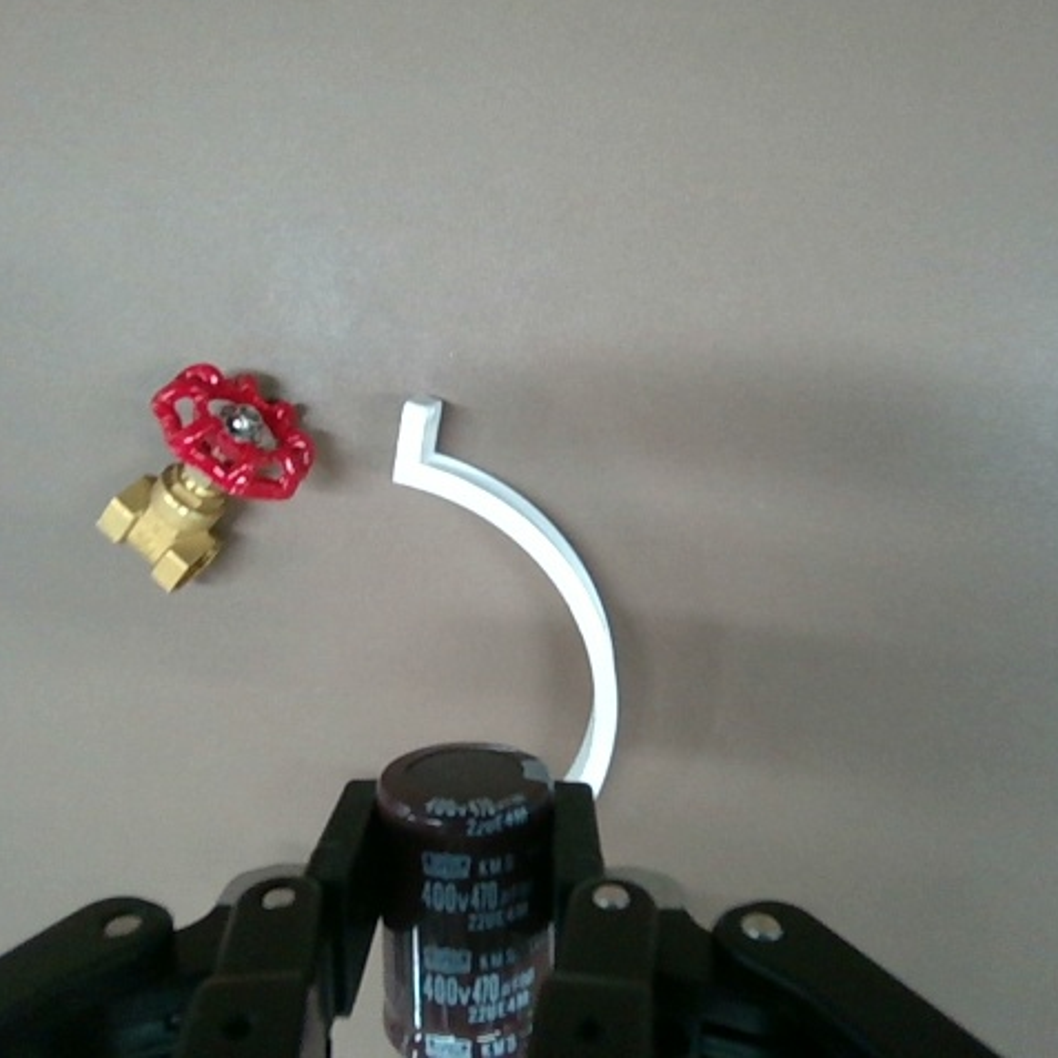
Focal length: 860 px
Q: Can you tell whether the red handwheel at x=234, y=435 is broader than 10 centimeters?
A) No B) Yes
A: A
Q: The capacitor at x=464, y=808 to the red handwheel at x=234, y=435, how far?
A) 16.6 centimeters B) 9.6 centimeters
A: A
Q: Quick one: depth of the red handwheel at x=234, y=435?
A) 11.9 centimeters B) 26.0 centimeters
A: B
